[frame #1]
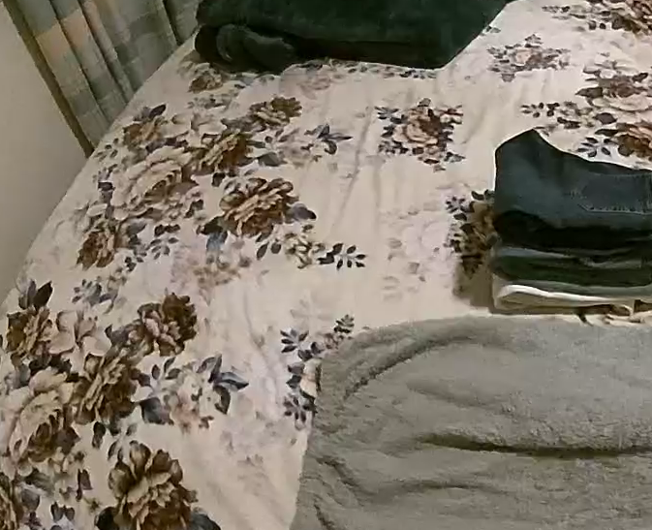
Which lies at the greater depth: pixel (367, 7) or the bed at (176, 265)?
Pixel (367, 7)
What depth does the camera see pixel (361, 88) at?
1.365 m
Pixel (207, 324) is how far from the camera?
1.007 m
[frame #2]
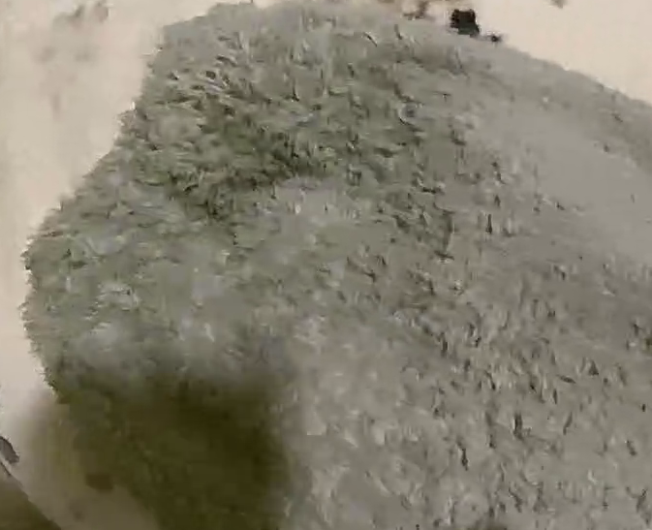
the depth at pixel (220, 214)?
0.208 m
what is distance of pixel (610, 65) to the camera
0.206 m
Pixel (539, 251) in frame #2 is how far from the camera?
0.184 m
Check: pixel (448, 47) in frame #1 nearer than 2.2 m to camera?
Yes
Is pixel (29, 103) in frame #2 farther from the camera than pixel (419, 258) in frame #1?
No
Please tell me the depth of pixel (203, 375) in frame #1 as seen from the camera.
0.938 m
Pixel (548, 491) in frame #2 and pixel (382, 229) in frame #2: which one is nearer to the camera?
Pixel (548, 491) in frame #2
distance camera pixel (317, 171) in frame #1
1.192 m
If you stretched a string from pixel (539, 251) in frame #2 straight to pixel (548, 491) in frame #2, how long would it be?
0.077 m
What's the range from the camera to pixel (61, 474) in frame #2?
0.206 m
